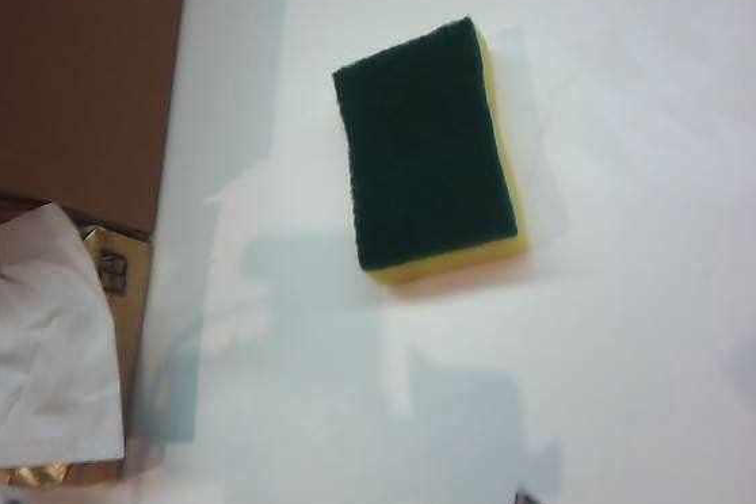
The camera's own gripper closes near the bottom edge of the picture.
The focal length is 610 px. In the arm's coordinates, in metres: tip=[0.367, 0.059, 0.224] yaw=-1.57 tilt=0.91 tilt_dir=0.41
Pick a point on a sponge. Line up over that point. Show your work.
Sponge: at (435, 201)
Where the gripper would land: (518, 460)
Gap right in the picture ≈ -0.022 m
Gap up in the picture ≈ 0.106 m
Picture right, in the arm's axes = (cos(yaw), sin(yaw)) = (cos(-1.57), sin(-1.57)) = (0.001, -1.000)
Picture up, in the arm's axes = (-sin(yaw), cos(yaw)) = (1.000, 0.001)
Move = gap right * picture right + gap up * picture up = -0.022 * (0.001, -1.000) + 0.106 * (1.000, 0.001) = (0.106, 0.022) m
Target = tip + move = (0.367, 0.059) + (0.106, 0.022) = (0.473, 0.081) m
Length of the move = sqrt(0.106^2 + 0.022^2) = 0.108 m
Lined up before moving (within 0.02 m)? 0.108 >= 0.02, so no
